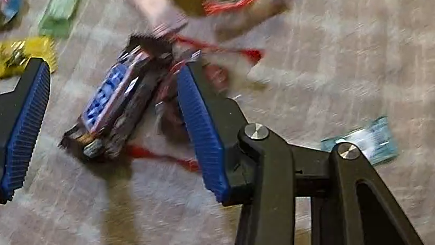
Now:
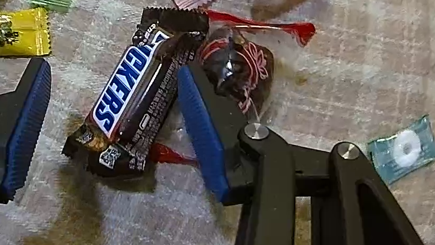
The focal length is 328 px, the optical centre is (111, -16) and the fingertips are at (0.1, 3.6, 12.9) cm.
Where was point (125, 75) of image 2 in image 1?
[108, 86]
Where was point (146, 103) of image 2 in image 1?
[122, 108]
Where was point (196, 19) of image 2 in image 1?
[163, 42]
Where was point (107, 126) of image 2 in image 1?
[91, 124]
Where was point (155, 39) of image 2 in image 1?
[136, 58]
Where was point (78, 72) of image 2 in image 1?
[76, 85]
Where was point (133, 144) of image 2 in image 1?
[110, 139]
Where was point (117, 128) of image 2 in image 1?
[98, 126]
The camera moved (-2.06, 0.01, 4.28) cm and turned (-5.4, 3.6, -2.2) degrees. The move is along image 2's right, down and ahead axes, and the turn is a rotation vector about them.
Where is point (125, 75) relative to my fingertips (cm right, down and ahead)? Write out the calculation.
Same point in image 1: (108, 86)
Lens distortion: small
Without the rotation = (108, 86) rotated by (5.4, -3.6, 2.2) degrees = (84, 53)
Parallax in x = 84 - 125 = -41 px
Pixels from centre = 84 - 111 = -27 px
Depth = (focal length × move right - pixels from centre × move ahead) / parallax = (328 × (-2.06) - (-27) × 4.28) / (-41) = (-675.68 - (-115.56)) / (-41) = -560.12 / (-41) = 13.7 cm
Right of the camera = (x - centre x) × depth / focal length = (125 - 111) × 13.7 / 328 = 0.6 cm
Down from the camera = (y - centre y) × depth / focal length = (75 - (-16)) × 13.7 / 328 = 3.8 cm
From the fingertips = (right, down, depth) - fingertips = (0.6, 3.8, 13.7) - (0.1, 3.6, 12.9) = (0.5, 0.2, 0.8) cm
If I closed now, would that point be between the fingertips? maybe
